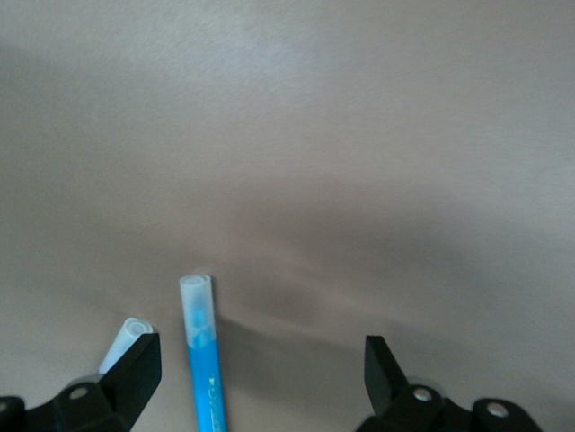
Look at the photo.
> Would you say the blue marker seen at (204,364) sits under 10 centimeters away from the camera?
Options: No | Yes
No
> How far would I have to move to get from the blue marker seen at (204,364) to the point at (269,94) in a straight line?
Options: 8.9 centimeters | 14.4 centimeters | 37.9 centimeters | 23.4 centimeters
14.4 centimeters
> What depth would a depth sensor at the camera report for the point at (78,340)?
Options: 19.9 centimeters | 158.9 centimeters | 79.5 centimeters | 39.7 centimeters
19.9 centimeters
> Where along the depth axis is the point at (269,94), counting from the camera?
Options: 28.8 centimeters | 8.9 centimeters | 16.1 centimeters | 51.8 centimeters
16.1 centimeters
> Would you say the point at (10,306) sits under 50 centimeters away from the camera?
Options: Yes | No
Yes
> So how far away from us is the point at (550,96) in this picture?
Options: 10.2 centimeters | 15.3 centimeters | 6.8 centimeters
15.3 centimeters
